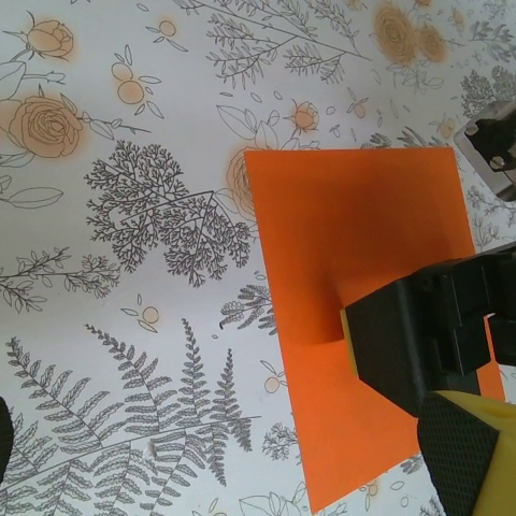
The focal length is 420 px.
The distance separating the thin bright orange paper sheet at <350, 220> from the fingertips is 187 mm.
